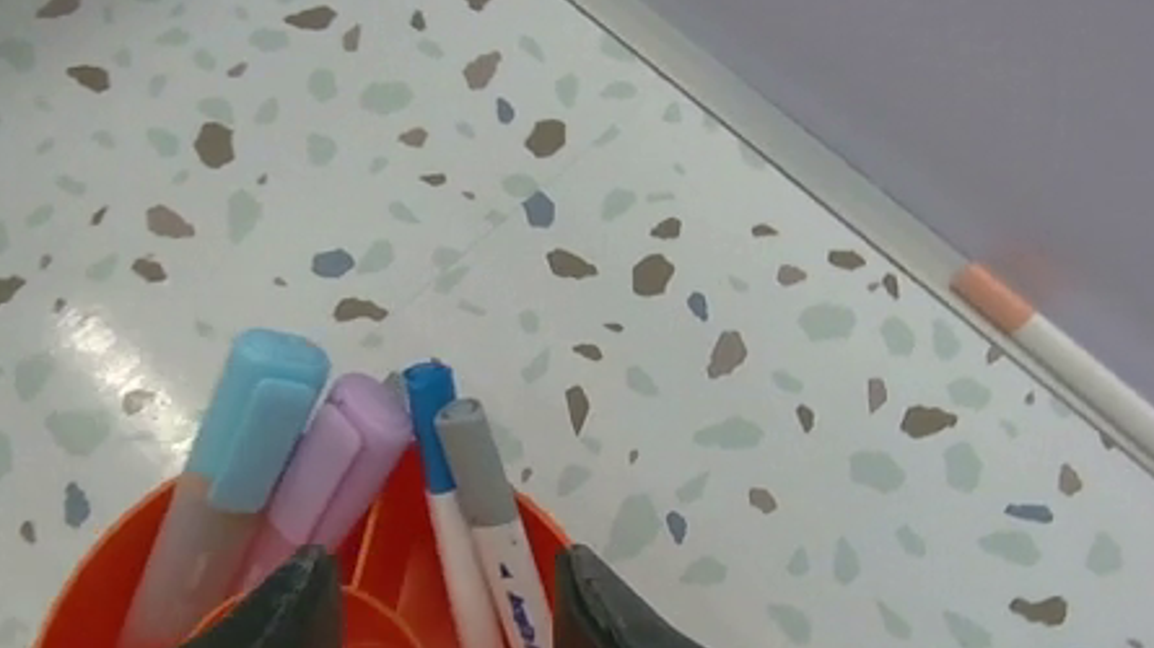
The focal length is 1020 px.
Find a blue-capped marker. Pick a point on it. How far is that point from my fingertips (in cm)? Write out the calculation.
Where the fingertips would meet: at (441, 569), depth ≈ 14.9 cm
Blue-capped marker: at (270, 379), depth ≈ 22.9 cm
Ahead = object depth - fingertip depth = 22.9 - 14.9 = 8.0 cm
Right of the fingertips ≈ -3.9 cm
Down from the fingertips ≈ -3.3 cm
Straight-line distance = √(ahead² + right² + down²) = √(8.0² + (-3.9)² + (-3.3)²) = 9.5 cm
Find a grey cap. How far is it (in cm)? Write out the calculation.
Position in the image: (486, 493)
Edges: (453, 403), (495, 523)
Size in the image = √((495 - 453)² + (523 - 403)²) = 127 px
Actual size ≈ 3.1 cm
Depth = focal length · actual size / size in the image = 1020 · 3.1 / 127 = 24.9 cm
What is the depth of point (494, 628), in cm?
25.3
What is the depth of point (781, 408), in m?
0.36
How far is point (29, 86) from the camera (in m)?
0.41
